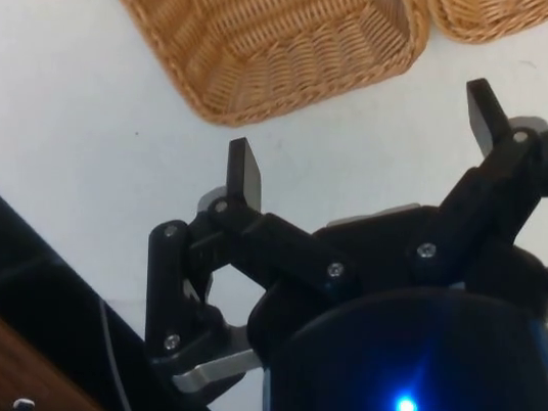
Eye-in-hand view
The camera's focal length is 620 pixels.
The distance from the camera to the point at (194, 202) exceeds that to the point at (88, 63) by 0.105 m.
The real-world distance between the point at (88, 63) and the point at (161, 214) is approximately 0.184 m.
The point at (139, 1) sits 0.449 m from the camera.
The point at (161, 214) sits 0.672 m from the camera.
The point at (139, 37) and the point at (194, 202) sit about 0.189 m from each other.
